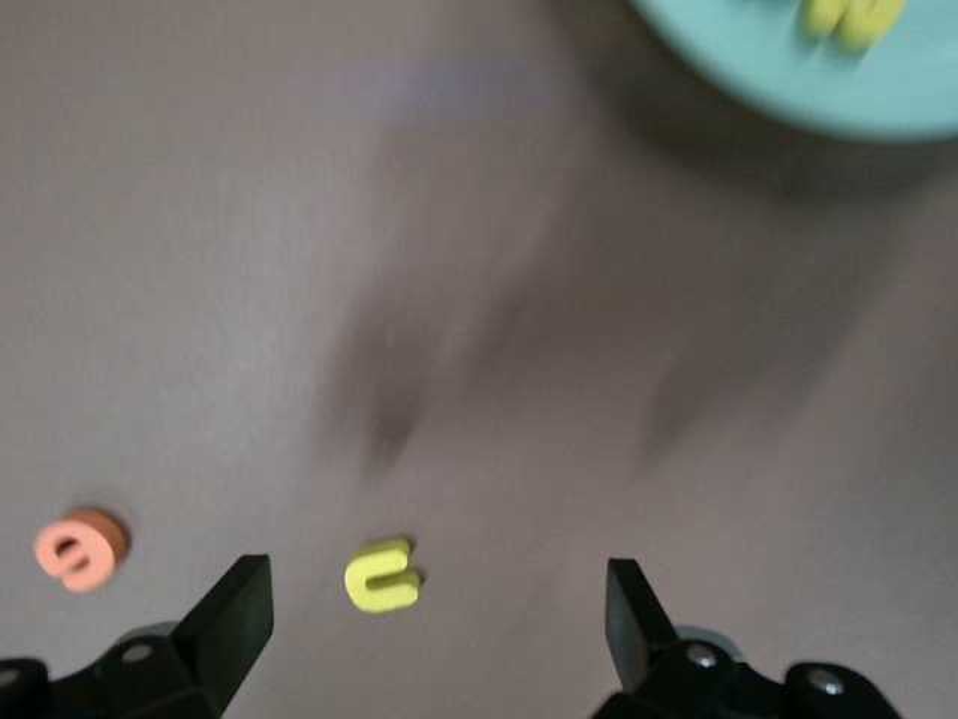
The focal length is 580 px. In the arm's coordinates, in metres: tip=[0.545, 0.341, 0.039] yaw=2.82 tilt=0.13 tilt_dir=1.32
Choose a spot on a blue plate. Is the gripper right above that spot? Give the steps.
Blue plate: at (892, 90)
Going straight down, the gripper lands at: (449, 498)
Offset right in the image ≈ 0.128 m
Offset up in the image ≈ 0.131 m
Image right, in the arm's axes = (cos(yaw), sin(yaw)) = (cos(2.82), sin(2.82)) = (-0.949, 0.316)
Image up, in the arm's axes = (-sin(yaw), cos(yaw)) = (-0.316, -0.949)
Move = offset right × image right + offset up × image up = 0.128 × (-0.949, 0.316) + 0.131 × (-0.316, -0.949) = (-0.163, -0.084) m
Target = tip + move = (0.545, 0.341) + (-0.163, -0.084) = (0.382, 0.257) m
Distance to move = √((-0.163)² + (-0.084)²) = 0.183 m
Lined up (within 0.02 m)? 0.183 ≥ 0.02, so no
